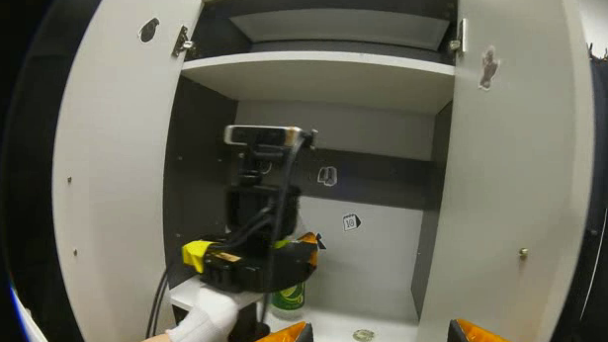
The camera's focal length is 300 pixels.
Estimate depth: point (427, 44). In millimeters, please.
590

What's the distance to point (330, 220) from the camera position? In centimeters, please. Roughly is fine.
67

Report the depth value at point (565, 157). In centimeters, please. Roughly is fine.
11

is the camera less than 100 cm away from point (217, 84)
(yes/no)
yes

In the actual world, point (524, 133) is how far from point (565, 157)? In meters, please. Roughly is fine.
0.06

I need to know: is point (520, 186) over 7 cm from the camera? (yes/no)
yes

